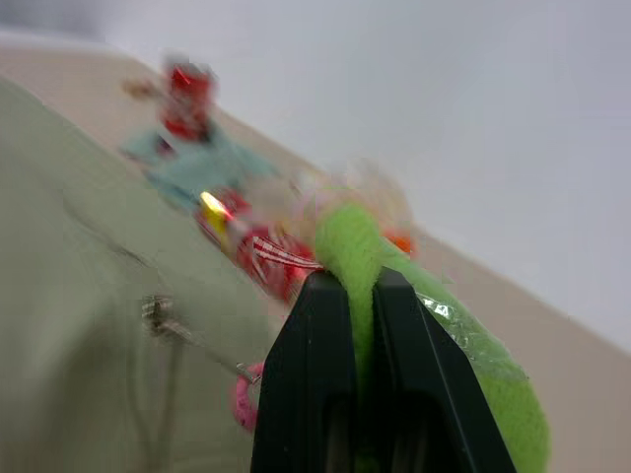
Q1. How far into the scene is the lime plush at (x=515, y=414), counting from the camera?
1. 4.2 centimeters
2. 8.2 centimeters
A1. 2

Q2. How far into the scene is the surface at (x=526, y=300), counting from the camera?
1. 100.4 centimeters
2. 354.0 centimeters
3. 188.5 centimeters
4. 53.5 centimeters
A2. 4

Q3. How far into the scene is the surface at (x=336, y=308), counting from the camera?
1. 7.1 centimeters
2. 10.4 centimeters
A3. 1

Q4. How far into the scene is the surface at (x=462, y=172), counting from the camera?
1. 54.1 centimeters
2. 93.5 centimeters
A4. 1

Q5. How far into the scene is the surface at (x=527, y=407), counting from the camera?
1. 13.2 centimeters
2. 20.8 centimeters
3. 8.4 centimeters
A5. 3

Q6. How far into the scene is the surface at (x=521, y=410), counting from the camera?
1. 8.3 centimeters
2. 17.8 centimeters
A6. 1

